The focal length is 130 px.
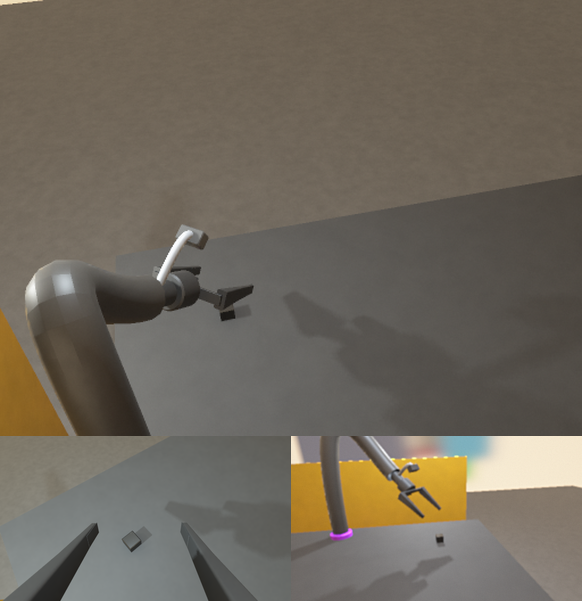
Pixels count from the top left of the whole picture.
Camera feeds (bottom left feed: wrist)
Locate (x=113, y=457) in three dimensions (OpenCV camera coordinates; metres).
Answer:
(-0.405, -0.761, 1.618)

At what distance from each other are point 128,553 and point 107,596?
8.6cm

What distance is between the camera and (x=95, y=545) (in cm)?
28.5

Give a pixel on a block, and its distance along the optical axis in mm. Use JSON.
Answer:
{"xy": [131, 541], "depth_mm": 260}

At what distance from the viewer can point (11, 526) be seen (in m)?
0.305

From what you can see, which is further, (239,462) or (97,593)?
(239,462)

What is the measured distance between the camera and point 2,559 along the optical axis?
3.438 ft

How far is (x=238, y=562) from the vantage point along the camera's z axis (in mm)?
270

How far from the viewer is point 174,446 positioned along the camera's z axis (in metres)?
0.447

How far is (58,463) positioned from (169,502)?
1.788m

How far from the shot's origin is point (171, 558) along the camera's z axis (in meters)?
0.273

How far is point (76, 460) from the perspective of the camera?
1.595 metres

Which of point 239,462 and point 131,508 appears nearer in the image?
point 131,508

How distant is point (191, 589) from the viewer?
0.247m

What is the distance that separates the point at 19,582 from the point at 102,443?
6.298 feet

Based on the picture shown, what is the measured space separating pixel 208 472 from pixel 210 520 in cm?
16.6

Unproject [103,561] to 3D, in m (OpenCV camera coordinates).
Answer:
(-0.089, 0.089, 0.270)

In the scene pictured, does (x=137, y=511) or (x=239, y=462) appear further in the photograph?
(x=239, y=462)
